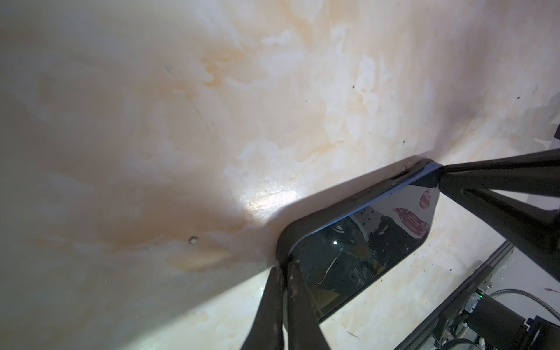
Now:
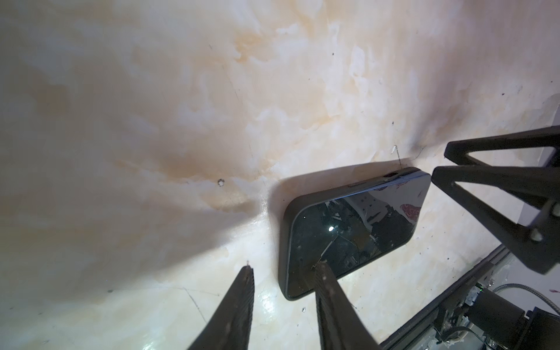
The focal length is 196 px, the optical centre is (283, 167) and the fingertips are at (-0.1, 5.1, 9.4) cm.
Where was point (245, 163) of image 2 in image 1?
[225, 212]
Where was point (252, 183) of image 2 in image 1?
[235, 234]
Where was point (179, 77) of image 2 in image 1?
[121, 115]
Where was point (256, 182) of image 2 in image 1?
[240, 232]
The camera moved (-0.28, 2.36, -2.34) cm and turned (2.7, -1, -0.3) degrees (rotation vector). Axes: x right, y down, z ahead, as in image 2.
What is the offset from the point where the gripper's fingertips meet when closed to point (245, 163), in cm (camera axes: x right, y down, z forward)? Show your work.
Match in image 1: (225, 212)
Lens distortion: small
With the camera's turn undone = (225, 212) rotated by (-2.7, 1, 0.3) degrees = (228, 221)
Shift in y = 221 - 163 = 58 px
Pixels from centre = 221 - 167 = 54 px
Depth = (focal length × move down - pixels from centre × move ahead) / shift = (196 × 2.36 - 54 × (-2.34)) / 58 = (462.56 - (-126.36)) / 58 = 588.92 / 58 = 10.2 cm
Right of the camera = (x - centre x) × depth / focal length = (245 - 283) × 10.2 / 196 = -2.0 cm
Down from the camera = (y - centre y) × depth / focal length = (163 - 167) × 10.2 / 196 = -0.2 cm
Offset = (right, down, depth) - fingertips = (-2.0, -0.2, 10.2) - (-0.1, 5.1, 9.4) = (-1.9, -5.3, 0.8) cm
Would closing now pinch that exact spot? no
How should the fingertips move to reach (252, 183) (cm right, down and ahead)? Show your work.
Match in image 1: (235, 234)
Lens distortion: small
With the camera's turn undone = (235, 234) rotated by (-2.7, 1, 0.3) degrees = (237, 244)
Shift in y = 244 - 183 = 61 px
Pixels from centre = 244 - 167 = 77 px
Depth = (focal length × move down - pixels from centre × move ahead) / shift = (196 × 2.36 - 77 × (-2.34)) / 61 = (462.56 - (-180.18)) / 61 = 642.74 / 61 = 10.5 cm
Right of the camera = (x - centre x) × depth / focal length = (252 - 283) × 10.5 / 196 = -1.7 cm
Down from the camera = (y - centre y) × depth / focal length = (183 - 167) × 10.5 / 196 = 0.9 cm
Offset = (right, down, depth) - fingertips = (-1.7, 0.9, 10.5) - (-0.1, 5.1, 9.4) = (-1.6, -4.2, 1.1) cm
Would closing now pinch that exact spot? no
